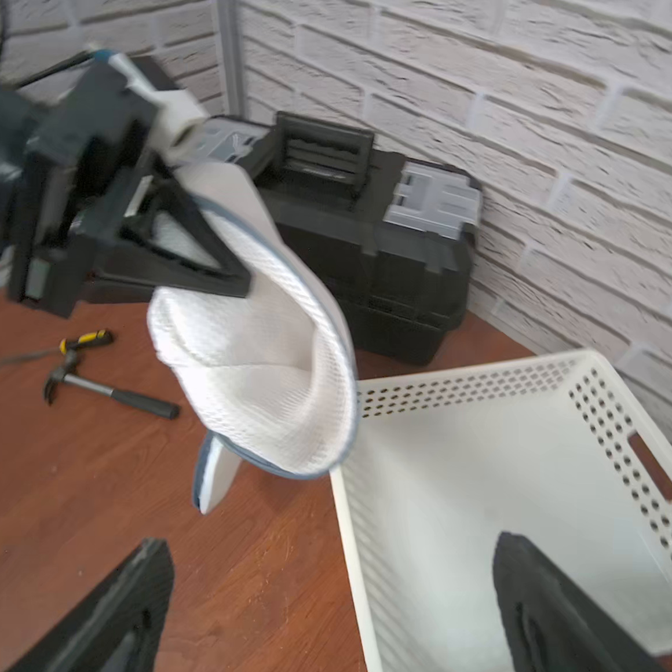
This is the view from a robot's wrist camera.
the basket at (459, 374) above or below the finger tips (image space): above
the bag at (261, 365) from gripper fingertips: 14.0 cm
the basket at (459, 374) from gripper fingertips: 36.6 cm
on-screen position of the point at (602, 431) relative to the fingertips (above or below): above
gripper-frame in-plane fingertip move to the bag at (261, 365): left by 4.4 cm and down by 2.4 cm
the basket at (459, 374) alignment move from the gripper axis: right by 13.5 cm and down by 13.9 cm
